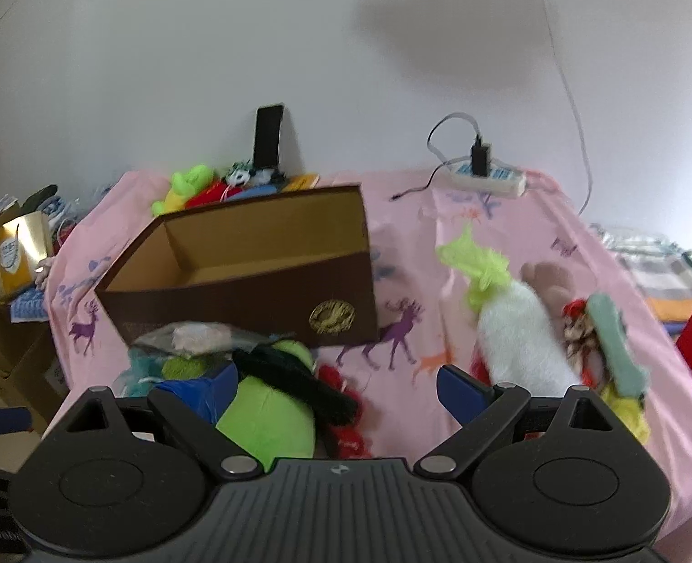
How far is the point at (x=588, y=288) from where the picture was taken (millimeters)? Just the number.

375

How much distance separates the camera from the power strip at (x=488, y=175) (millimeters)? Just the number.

656

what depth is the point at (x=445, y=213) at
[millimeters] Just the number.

590

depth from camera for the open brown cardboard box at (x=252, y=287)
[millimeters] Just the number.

289

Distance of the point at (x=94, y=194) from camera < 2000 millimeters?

Yes

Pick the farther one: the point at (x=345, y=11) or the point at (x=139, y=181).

point at (x=139, y=181)

